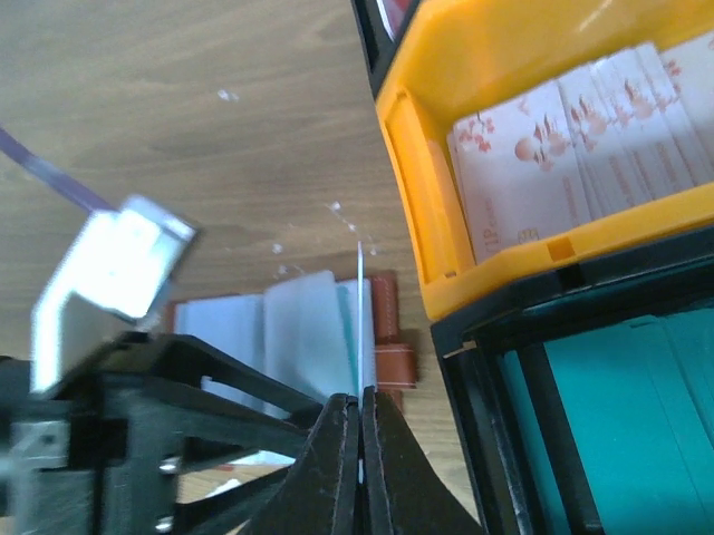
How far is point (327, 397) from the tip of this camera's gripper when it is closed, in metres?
0.133

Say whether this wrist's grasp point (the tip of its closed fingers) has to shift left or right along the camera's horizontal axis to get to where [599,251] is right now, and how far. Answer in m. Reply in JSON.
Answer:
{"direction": "right", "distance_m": 0.073}

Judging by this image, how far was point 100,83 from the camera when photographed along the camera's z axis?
0.393 m

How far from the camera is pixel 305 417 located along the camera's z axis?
0.703 ft

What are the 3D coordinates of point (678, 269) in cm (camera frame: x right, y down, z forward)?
(9.2, 0.0, 12.4)

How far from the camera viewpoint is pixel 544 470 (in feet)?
0.598

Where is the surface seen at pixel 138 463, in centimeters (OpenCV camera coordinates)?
(-7.1, 6.3, 14.0)

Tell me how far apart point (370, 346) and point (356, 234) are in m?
0.068

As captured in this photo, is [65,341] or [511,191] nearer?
[65,341]

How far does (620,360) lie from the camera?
6.97 inches

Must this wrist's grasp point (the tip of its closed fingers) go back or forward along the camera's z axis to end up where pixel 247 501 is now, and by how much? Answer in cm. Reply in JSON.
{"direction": "forward", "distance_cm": 6.6}

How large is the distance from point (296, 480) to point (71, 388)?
0.124 meters

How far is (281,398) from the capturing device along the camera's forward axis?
0.212 meters

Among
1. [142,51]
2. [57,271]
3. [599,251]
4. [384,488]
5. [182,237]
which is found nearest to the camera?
[384,488]

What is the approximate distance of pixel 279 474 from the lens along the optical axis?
0.561 ft

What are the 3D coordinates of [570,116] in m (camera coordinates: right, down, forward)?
(0.101, -0.073, 0.207)

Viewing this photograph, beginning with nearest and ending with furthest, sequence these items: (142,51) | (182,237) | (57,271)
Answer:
(182,237)
(57,271)
(142,51)

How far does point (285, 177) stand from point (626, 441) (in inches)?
9.08

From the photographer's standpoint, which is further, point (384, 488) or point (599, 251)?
point (599, 251)

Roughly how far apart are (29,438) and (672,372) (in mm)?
223

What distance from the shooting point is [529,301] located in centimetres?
13.6

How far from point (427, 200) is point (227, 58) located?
0.758ft

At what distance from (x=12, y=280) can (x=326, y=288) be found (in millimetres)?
317

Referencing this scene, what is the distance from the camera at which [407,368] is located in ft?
0.692

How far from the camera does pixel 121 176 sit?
0.351 m

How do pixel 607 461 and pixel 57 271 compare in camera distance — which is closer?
pixel 607 461

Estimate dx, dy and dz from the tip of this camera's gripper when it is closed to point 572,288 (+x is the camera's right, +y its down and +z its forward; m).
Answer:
(0.064, -0.027, 0.036)
